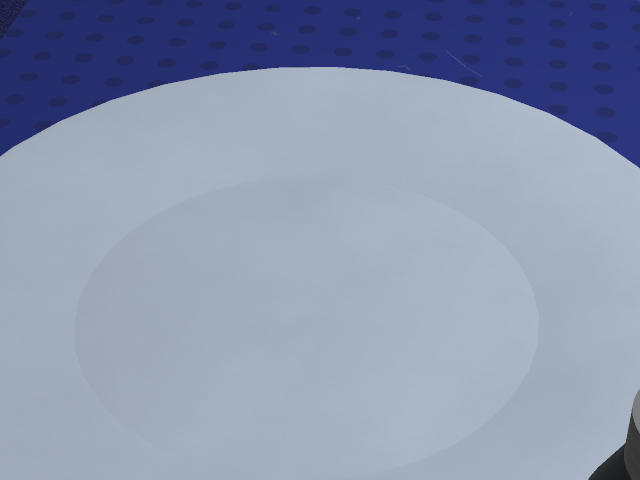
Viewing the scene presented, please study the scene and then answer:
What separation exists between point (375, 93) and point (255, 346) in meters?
0.144

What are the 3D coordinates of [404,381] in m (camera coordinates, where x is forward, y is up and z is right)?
(0.404, -0.044, 0.027)

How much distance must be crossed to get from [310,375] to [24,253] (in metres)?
0.114

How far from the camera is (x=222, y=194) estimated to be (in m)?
0.486

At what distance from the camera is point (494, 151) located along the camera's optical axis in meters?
0.492

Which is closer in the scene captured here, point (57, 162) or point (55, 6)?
point (57, 162)

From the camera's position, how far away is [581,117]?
1.754ft

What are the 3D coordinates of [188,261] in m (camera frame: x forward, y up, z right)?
(0.454, -0.008, -0.046)

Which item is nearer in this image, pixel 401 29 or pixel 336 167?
pixel 336 167

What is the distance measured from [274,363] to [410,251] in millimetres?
74

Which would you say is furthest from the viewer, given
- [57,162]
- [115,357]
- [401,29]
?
[401,29]

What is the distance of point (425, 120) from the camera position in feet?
1.666

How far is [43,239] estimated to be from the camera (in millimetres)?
455

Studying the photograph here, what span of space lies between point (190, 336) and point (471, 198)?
123 millimetres

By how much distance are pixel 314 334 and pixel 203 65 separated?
0.629 feet

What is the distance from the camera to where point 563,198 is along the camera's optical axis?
1.534 ft

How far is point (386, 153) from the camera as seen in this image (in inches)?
19.67

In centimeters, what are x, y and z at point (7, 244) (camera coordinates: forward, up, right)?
(44.9, -0.2, -10.9)

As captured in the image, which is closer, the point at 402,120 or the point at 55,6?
the point at 402,120

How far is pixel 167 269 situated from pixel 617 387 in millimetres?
160

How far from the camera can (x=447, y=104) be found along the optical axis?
51.1 centimetres

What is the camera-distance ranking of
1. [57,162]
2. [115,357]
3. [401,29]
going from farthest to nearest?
[401,29], [57,162], [115,357]

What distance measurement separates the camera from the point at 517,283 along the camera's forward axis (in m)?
0.442
